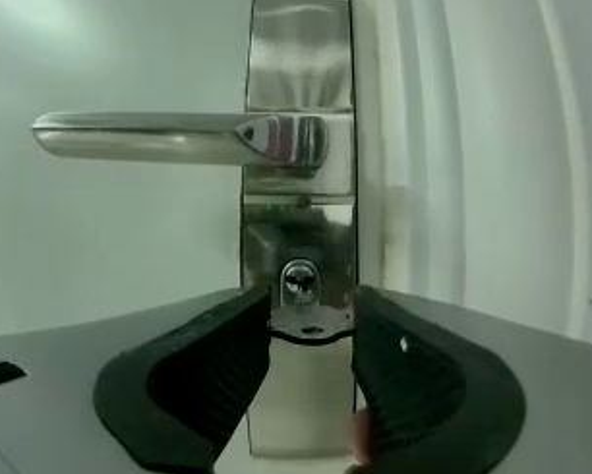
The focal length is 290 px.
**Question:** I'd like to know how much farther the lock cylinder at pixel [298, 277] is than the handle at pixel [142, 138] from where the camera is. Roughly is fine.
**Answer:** About 6 cm.

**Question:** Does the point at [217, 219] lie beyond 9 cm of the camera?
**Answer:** Yes

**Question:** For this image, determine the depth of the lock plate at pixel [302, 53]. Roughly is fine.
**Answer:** It's 16 cm away.

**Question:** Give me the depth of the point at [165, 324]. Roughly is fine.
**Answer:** Roughly 8 cm.

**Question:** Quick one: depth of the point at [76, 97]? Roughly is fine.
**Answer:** Around 17 cm.

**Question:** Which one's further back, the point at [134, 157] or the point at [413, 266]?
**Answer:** The point at [413, 266] is more distant.

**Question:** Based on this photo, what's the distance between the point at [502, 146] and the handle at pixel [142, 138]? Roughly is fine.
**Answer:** roughly 17 cm

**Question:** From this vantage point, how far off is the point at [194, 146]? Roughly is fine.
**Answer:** I'd estimate 11 cm.

